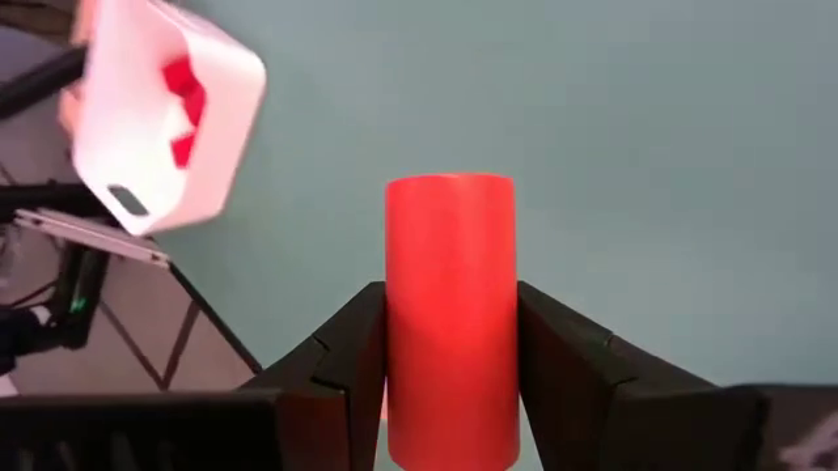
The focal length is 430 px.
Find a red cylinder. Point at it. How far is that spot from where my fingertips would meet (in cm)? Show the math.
Where the fingertips would meet: pixel (457, 304), depth ≈ 10.9 cm
Red cylinder: pixel (449, 321), depth ≈ 8.1 cm
Forward = object depth - fingertip depth = 8.1 - 10.9 = -2.8 cm
Right of the fingertips ≈ -0.4 cm
Down from the fingertips ≈ -0.1 cm
Total distance = sqrt(forward^2 + right^2 + down^2) = sqrt((-2.8)^2 + (-0.4)^2 + (-0.1)^2) = 2.8 cm
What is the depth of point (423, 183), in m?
0.09
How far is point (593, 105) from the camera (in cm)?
26.6
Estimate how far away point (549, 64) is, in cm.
27.5
